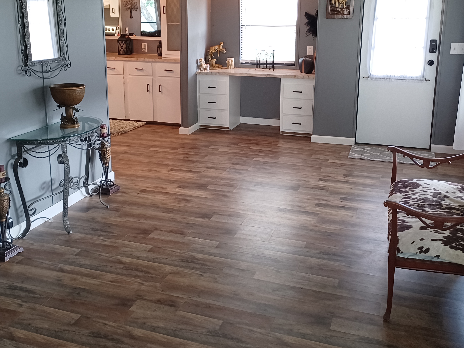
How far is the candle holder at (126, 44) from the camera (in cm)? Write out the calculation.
Endpoints: (125, 34), (125, 54)
Actual span ≈ 29.6 cm
Apparent span = 54 - 34 = 20 px
Focal length ≈ 510 px
Depth = focal length × actual span / apparent span = 510 × 29.6 / 20 = 754.8 cm
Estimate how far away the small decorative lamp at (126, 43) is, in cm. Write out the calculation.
Endpoints: (124, 34), (124, 54)
Actual span ≈ 29.8 cm
Apparent span = 54 - 34 = 20 px
Depth = focal length × actual span / apparent span = 510 × 29.8 / 20 = 759.9 cm
